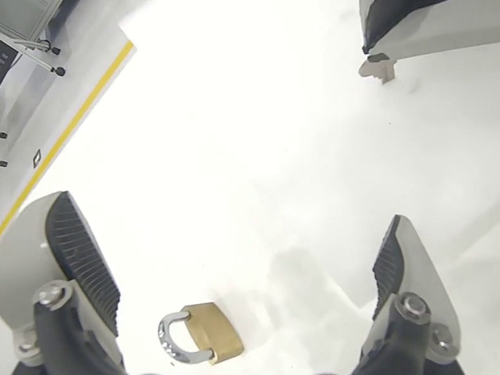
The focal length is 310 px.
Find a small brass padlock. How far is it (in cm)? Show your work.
Location: (216, 338)
Edges: (183, 307), (212, 363)
Apparent span = sqrt((212 - 183)**2 + (363 - 307)**2) = 63 px
Real span ~ 4.2 cm
Depth = focal length * real span / apparent span = 310 * 4.2 / 63 = 20.7 cm
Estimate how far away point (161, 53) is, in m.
0.344
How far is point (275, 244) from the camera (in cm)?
22.4
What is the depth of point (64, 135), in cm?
208.7
